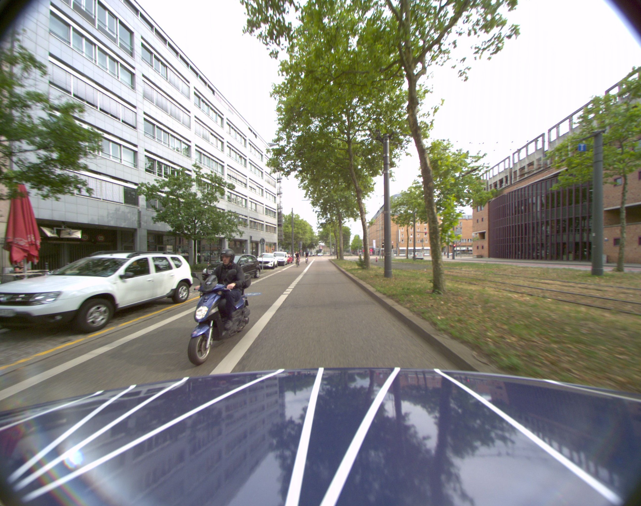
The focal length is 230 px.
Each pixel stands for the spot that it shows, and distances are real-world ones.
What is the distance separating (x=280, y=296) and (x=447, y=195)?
28.6 metres

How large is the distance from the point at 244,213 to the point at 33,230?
1037 inches

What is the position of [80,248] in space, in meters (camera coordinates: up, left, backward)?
(0.51, 18.92, -17.67)

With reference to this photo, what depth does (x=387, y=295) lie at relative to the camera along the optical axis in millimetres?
7261

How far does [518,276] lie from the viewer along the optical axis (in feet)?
43.6

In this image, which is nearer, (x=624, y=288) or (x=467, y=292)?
(x=467, y=292)

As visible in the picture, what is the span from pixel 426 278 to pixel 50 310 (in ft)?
44.5

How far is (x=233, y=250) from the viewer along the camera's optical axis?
3692 centimetres

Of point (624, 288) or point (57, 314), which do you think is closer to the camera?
point (57, 314)

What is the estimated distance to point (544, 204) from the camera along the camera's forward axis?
32.4m

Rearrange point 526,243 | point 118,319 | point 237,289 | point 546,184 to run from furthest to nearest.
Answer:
point 526,243 → point 546,184 → point 118,319 → point 237,289

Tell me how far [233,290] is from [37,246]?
12503 millimetres

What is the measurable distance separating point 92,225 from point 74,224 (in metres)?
0.85

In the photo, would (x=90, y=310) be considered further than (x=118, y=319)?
No

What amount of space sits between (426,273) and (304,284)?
918 cm

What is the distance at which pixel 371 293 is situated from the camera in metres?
7.97

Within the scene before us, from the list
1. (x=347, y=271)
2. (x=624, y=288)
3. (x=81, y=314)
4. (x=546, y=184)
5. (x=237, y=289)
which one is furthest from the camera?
(x=546, y=184)

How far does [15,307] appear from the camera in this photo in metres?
3.85

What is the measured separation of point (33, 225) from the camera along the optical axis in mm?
9939

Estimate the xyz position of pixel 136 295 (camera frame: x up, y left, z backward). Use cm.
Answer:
(-99, 464, -562)

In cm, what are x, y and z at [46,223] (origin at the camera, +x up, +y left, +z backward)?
(206, 1798, -1468)

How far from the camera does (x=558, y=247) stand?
3449 cm

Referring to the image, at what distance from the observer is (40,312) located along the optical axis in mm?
3986
